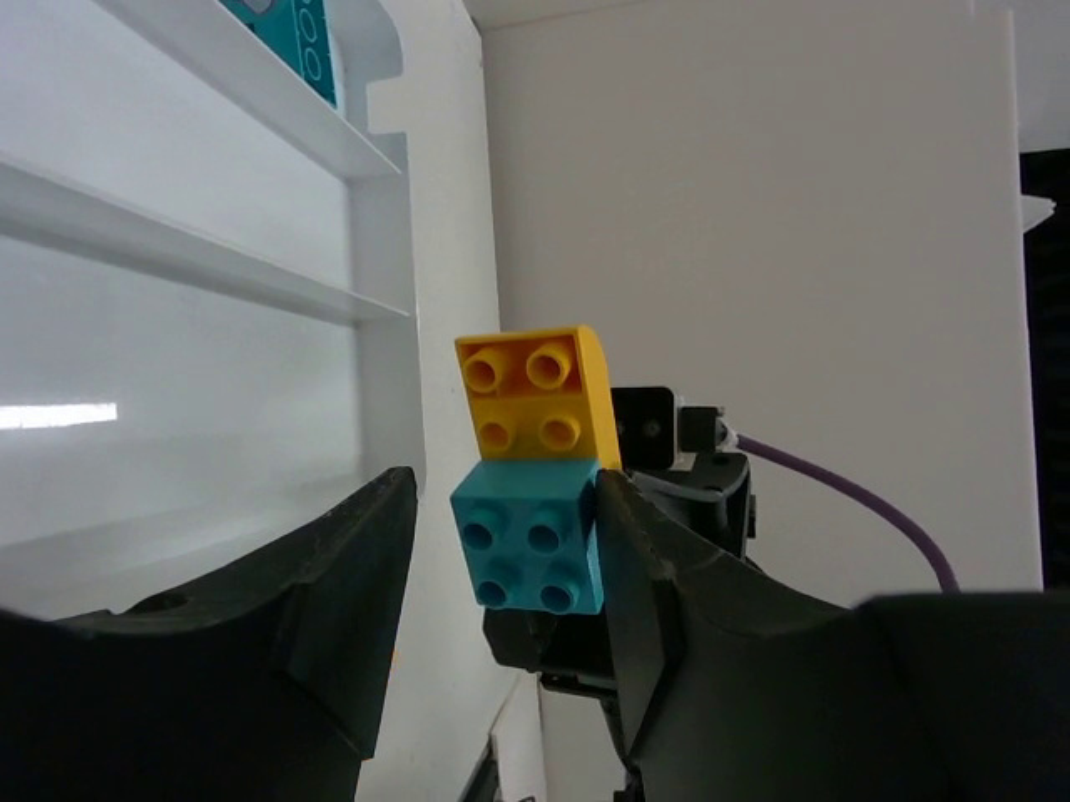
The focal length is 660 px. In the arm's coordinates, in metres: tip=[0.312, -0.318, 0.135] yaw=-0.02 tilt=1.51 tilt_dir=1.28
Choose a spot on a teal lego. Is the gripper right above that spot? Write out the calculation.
Teal lego: pixel (529, 538)
Spot straight below the gripper: (46, 514)
Gap right in the image ~ 0.005 m
Gap up in the image ~ -0.012 m
Image right, in the arm's axes = (cos(yaw), sin(yaw)) = (cos(-0.02), sin(-0.02)) = (1.000, -0.020)
Image up, in the arm's axes = (-sin(yaw), cos(yaw)) = (0.020, 1.000)
Move = gap right * image right + gap up * image up = 0.005 * (1.000, -0.020) + (-0.012) * (0.020, 1.000) = (0.005, -0.012) m
New position = tip + move = (0.312, -0.318) + (0.005, -0.012) = (0.317, -0.330) m
Distance to move = sqrt(0.005**2 + (-0.012)**2) = 0.013 m
Lined up (within 0.02 m)? 0.013 < 0.02, so yes
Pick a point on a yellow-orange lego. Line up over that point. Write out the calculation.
Yellow-orange lego: pixel (535, 393)
Spot straight below the gripper: (46, 514)
Gap right in the image ~ 0.001 m
Gap up in the image ~ 0.022 m
Image right, in the arm's axes = (cos(yaw), sin(yaw)) = (cos(-0.02), sin(-0.02)) = (1.000, -0.020)
Image up, in the arm's axes = (-sin(yaw), cos(yaw)) = (0.020, 1.000)
Move = gap right * image right + gap up * image up = 0.001 * (1.000, -0.020) + 0.022 * (0.020, 1.000) = (0.001, 0.022) m
New position = tip + move = (0.312, -0.318) + (0.001, 0.022) = (0.313, -0.296) m
Distance to move = sqrt(0.001**2 + 0.022**2) = 0.022 m
Lined up already (within 0.02 m)? 0.022 >= 0.02, so no
